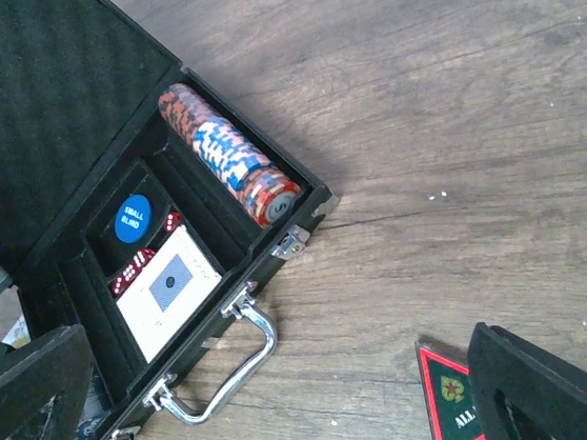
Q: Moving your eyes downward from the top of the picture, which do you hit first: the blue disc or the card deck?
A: the blue disc
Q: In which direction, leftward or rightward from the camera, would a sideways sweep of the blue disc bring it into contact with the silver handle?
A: rightward
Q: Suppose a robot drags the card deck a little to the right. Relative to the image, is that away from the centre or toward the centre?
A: toward the centre
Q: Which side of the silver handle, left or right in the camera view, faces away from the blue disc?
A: right
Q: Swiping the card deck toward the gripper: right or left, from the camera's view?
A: right
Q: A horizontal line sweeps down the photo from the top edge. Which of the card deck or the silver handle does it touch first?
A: the card deck
